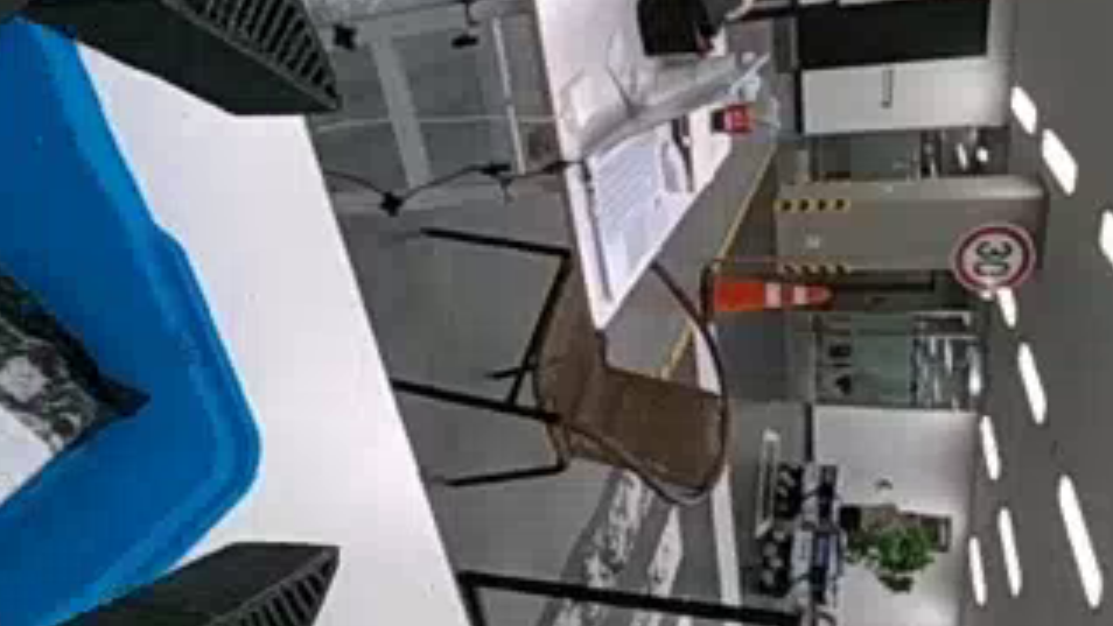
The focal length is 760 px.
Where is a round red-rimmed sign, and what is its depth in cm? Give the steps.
Pixel: (995, 257)
Opposite edges: (953, 258), (1034, 258)
Apparent size = 1034 - 953 = 81 px
Real size ≈ 47.3 cm
Depth = focal length · real size / apparent size = 760 · 47.3 / 81 = 443.8 cm
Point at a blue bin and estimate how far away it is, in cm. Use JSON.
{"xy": [134, 494], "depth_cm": 33.0}
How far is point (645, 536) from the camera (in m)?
3.91
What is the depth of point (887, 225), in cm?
805.6
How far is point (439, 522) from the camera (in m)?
2.09
